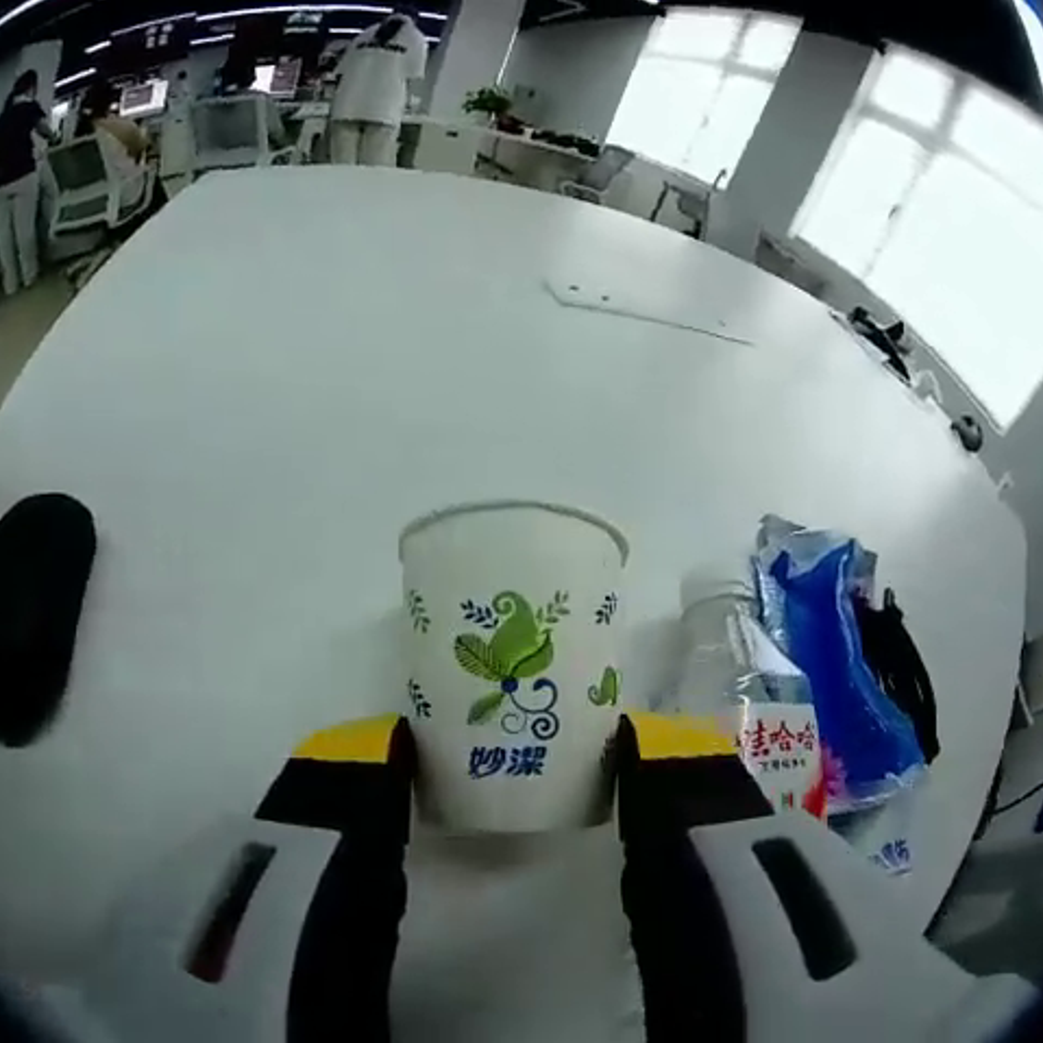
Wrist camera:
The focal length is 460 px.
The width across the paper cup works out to fifty millimetres.
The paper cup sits one hundred one millimetres from the camera.
